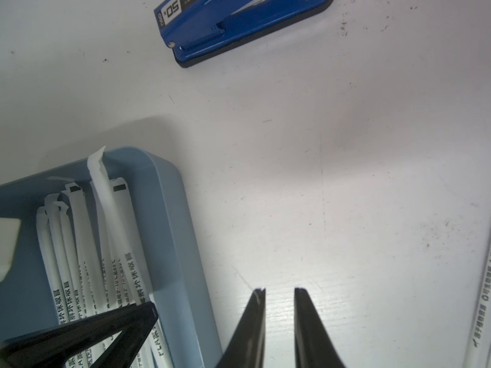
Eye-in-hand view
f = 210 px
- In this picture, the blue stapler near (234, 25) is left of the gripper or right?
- left
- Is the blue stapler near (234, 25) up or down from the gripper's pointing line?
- up
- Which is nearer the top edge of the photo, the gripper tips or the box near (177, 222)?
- the box near (177, 222)
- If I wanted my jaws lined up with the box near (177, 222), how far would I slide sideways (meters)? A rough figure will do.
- 0.08m to the left
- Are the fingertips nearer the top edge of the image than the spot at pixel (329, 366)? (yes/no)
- yes
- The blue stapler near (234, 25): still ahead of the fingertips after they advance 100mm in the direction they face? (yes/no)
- yes
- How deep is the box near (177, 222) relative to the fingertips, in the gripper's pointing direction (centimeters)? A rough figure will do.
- 8cm
